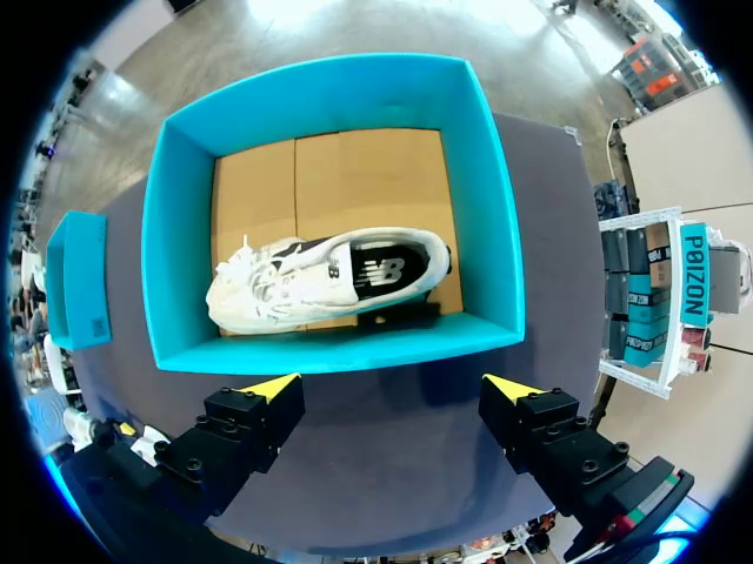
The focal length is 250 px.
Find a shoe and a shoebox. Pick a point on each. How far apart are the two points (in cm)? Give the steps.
Shoe: pixel (280, 287), depth ≈ 21.7 cm
Shoebox: pixel (344, 96), depth ≈ 22.5 cm
Offset in the image plane ≈ 23.2 cm
Depth offset = 22.5 - 21.7 = 0.8 cm
Distance = sqrt(offset in the image plane^2 + depth offset^2) = sqrt(23.2^2 + 0.8^2) = 23.2 cm
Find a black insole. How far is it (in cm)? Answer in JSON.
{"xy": [385, 269], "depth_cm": 26.7}
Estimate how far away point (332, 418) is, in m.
0.323
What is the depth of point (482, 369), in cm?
33.8
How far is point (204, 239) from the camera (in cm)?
27.6
